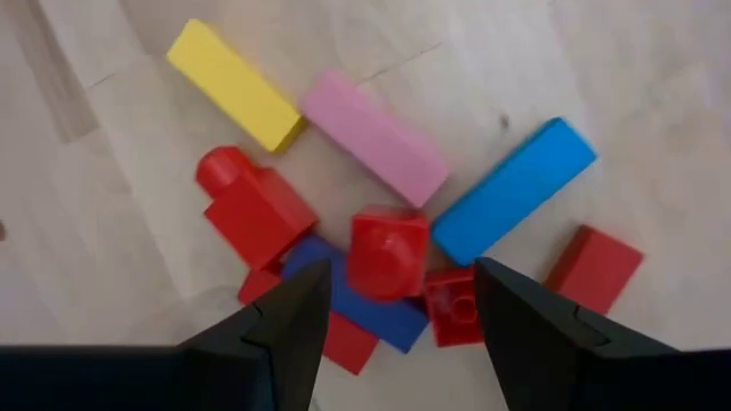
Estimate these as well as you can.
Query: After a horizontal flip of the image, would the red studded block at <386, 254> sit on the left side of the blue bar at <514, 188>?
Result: no
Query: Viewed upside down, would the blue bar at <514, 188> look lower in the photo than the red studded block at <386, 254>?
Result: yes
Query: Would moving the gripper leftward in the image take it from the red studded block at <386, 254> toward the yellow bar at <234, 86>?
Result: yes
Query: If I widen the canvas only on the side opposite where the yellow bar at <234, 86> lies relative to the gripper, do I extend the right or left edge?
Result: right
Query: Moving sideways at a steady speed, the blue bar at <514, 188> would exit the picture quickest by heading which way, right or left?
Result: right
